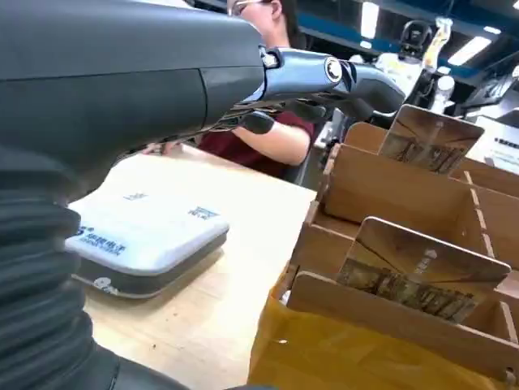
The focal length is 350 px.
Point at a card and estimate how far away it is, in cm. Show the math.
Pixel: (429, 141)
Endpoints: (390, 128), (467, 152)
Size in pixels = √((467 - 390)² + (152 - 128)²) = 81 px
Physical size ≈ 5.0 cm
Distance = focal length × physical size / size in pixels = 350 × 5.0 / 81 = 21.6 cm
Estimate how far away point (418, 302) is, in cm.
13.7
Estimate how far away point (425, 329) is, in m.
0.138
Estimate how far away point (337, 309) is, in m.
0.140
